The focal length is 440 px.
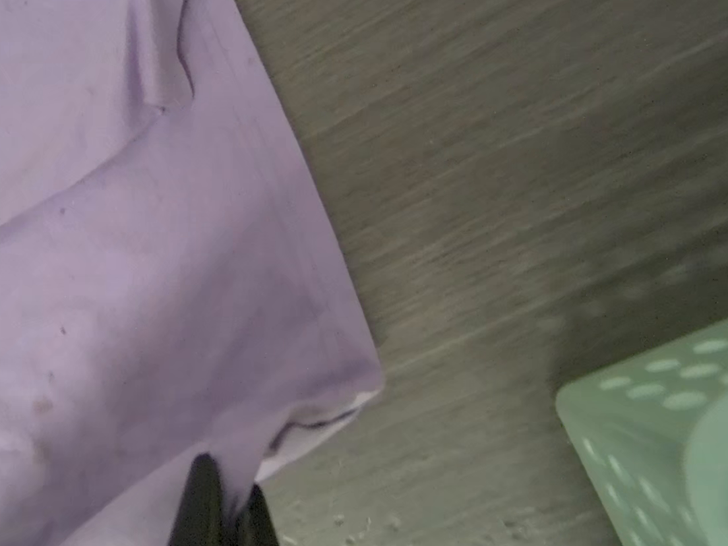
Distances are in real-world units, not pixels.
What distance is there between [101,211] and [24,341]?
0.228ft

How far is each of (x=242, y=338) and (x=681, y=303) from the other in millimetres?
163

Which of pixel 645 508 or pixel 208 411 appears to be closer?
pixel 645 508

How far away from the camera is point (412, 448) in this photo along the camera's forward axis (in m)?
0.188

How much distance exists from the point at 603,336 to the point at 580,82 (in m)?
0.091

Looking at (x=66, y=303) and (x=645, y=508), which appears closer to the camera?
(x=645, y=508)

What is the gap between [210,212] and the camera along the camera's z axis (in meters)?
0.186

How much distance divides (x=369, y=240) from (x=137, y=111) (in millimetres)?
120

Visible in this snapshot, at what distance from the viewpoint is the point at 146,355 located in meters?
0.183

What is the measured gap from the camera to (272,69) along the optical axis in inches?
7.42

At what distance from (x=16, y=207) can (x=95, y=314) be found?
2.59 inches

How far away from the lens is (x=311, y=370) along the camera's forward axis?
7.35 inches

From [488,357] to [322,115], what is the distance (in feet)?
0.371

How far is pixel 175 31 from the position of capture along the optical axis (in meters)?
0.186

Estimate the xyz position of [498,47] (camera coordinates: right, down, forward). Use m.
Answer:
(0.051, -0.085, 0.193)

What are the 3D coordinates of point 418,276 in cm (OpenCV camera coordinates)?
(1.9, 0.1, 19.0)

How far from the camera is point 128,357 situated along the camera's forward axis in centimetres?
18.2

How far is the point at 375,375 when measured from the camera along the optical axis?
18.8 cm

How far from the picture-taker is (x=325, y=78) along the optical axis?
7.47 inches

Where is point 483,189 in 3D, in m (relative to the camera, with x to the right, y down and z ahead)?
(0.044, -0.031, 0.192)
